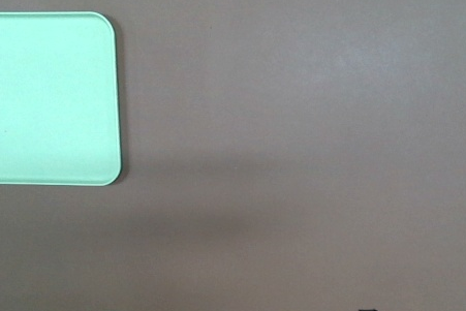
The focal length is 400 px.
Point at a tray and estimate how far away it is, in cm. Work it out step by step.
Position in the image: (27, 81)
Opposite edges: (27, 12), (27, 183)
Span in the image = 183 - 12 = 171 px
True span ≈ 26.6 cm
Distance = focal length * true span / span in the image = 400 * 26.6 / 171 = 62.2 cm
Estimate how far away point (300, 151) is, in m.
0.62
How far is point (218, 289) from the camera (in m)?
0.67
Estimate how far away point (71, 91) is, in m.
0.62
